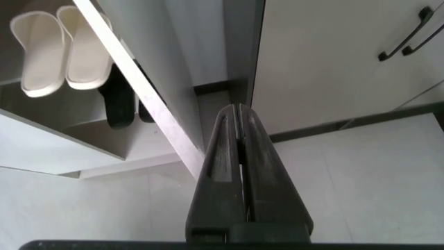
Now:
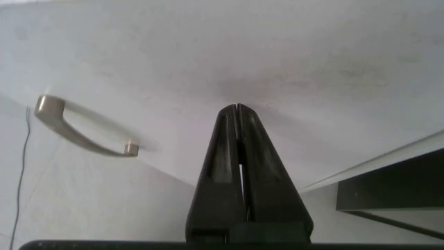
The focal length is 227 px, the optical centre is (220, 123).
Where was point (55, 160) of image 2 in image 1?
out of view
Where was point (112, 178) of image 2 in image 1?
[46, 211]
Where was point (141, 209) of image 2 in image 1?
[86, 225]
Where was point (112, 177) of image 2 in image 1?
[47, 210]
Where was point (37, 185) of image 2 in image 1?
out of view
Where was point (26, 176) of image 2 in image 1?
out of view
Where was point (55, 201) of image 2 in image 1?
out of view
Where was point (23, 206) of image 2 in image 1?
out of view
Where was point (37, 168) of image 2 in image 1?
out of view
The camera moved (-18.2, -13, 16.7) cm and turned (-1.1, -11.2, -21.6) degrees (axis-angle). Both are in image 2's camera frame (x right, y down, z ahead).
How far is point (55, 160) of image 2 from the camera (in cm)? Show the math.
In image 1: out of view, so can't triangulate
Estimated depth ~ 100.1 cm
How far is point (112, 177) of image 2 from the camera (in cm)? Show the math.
In image 1: (47, 210)
Lens distortion: small
Corrected for the turn = (47, 210) rotated by (1.1, 11.2, 21.6) degrees = (93, 142)
Parallax in y = 142 - 177 = -35 px
Pixels from centre = 142 - 123 = 19 px
Depth = (focal length * move down - pixels from centre * move ahead) / parallax = (227 * (-13) - 19 * 16.7) / (-35) = (-2951 - 317.3) / (-35) = -3268.3 / (-35) = 93.4 cm
